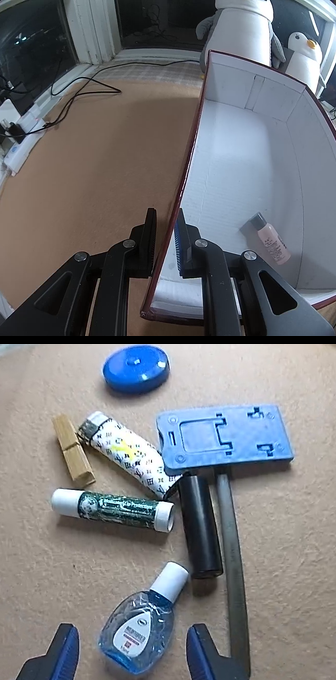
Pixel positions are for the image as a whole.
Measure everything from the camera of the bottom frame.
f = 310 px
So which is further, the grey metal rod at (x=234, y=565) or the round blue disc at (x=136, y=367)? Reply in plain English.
In terms of distance to the camera, between the grey metal rod at (x=234, y=565) and the round blue disc at (x=136, y=367) the larger belongs to the round blue disc.
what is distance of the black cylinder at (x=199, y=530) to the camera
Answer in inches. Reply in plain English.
In camera coordinates, the black cylinder at (x=199, y=530) has a depth of 5.8 inches.
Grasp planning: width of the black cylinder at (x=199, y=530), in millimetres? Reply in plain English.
In reality, the black cylinder at (x=199, y=530) is 16 millimetres wide.
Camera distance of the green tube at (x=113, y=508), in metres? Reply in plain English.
Along the camera's viewing axis, the green tube at (x=113, y=508) is 0.162 metres out.
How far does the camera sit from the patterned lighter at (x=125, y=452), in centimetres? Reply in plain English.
Measured from the camera, the patterned lighter at (x=125, y=452) is 17.7 centimetres away.
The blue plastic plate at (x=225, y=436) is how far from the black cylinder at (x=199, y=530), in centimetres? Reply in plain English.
In the real scene, the black cylinder at (x=199, y=530) and the blue plastic plate at (x=225, y=436) are separated by 5.8 centimetres, point to point.
